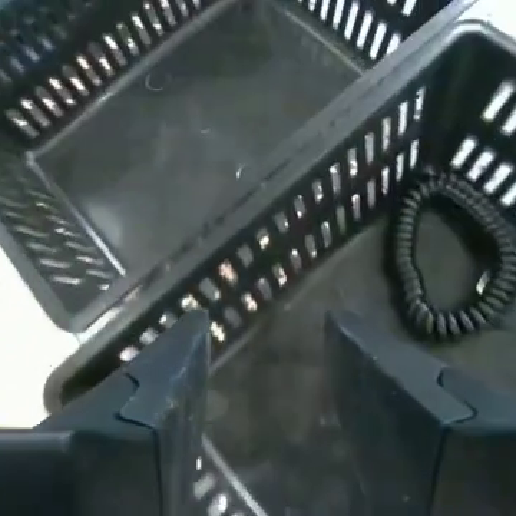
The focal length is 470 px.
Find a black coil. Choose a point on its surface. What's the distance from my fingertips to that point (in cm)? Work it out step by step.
Where the fingertips would meet: pixel (278, 338), depth ~ 10.9 cm
Black coil: pixel (440, 191), depth ~ 28.4 cm
Forward = object depth - fingertip depth = 28.4 - 10.9 = 17.5 cm
Right of the fingertips ~ 11.6 cm
Down from the fingertips ~ -5.9 cm
Distance = sqrt(forward**2 + right**2 + down**2) = sqrt(17.5**2 + 11.6**2 + (-5.9)**2) = 21.8 cm
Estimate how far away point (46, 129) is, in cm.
34.9
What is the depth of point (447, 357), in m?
0.278
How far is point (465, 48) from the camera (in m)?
0.202
